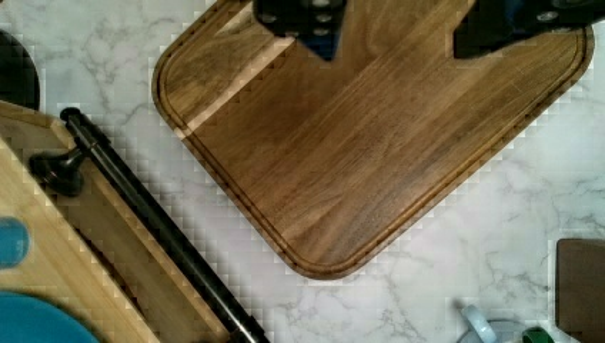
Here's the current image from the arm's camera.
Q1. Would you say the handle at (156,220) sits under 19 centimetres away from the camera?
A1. no

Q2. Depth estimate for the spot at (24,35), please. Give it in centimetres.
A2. 50.5 centimetres

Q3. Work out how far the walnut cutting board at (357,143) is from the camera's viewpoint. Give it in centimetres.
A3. 44.6 centimetres

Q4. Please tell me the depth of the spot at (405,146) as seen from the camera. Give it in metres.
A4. 0.441 metres

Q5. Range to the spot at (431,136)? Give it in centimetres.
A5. 43.9 centimetres

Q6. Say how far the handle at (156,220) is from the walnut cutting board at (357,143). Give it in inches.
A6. 8.1 inches

